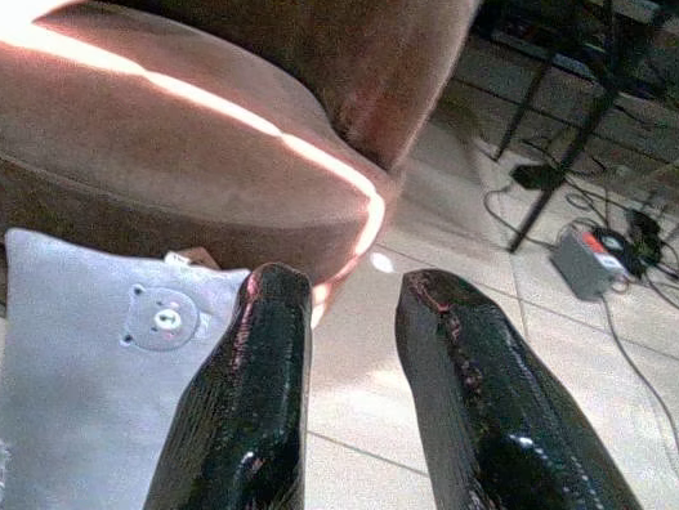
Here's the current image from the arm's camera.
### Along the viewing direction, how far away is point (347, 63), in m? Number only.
0.803

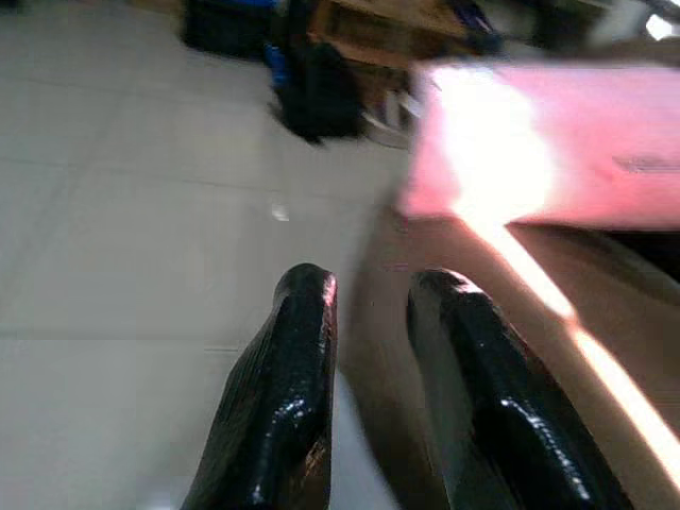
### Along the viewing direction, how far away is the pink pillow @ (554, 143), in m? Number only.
0.517

